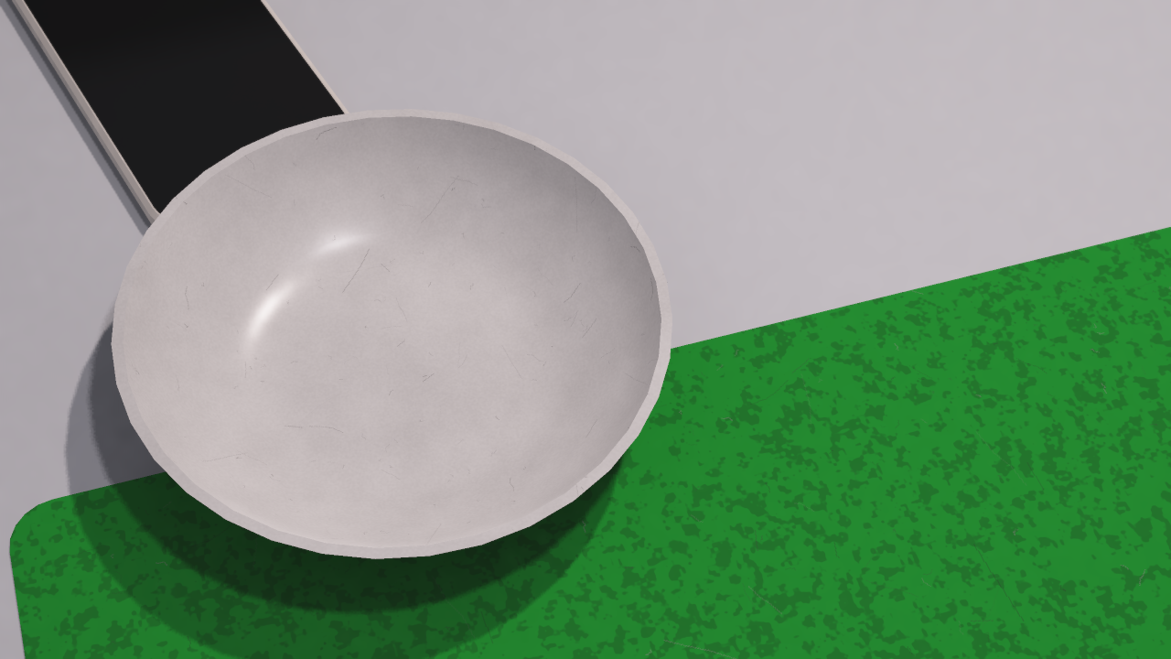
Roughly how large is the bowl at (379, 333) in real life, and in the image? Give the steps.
Physical span ≈ 14.7 cm
Edge pixels: (112, 349), (671, 317)
Span in the image = sqrt((671 - 112)^2 + (349 - 317)^2) = 560 px
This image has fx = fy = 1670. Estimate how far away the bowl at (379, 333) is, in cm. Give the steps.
Depth = focal length * physical span / span in the image = 1670 * 14.7 / 560 = 43.8 cm
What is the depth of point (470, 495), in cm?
44.2
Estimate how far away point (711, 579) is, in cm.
43.9
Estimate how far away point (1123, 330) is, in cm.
49.5
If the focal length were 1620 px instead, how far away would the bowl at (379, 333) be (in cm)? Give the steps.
Depth = focal length * physical span / span in the image = 1620 * 14.7 / 560 = 42.5 cm
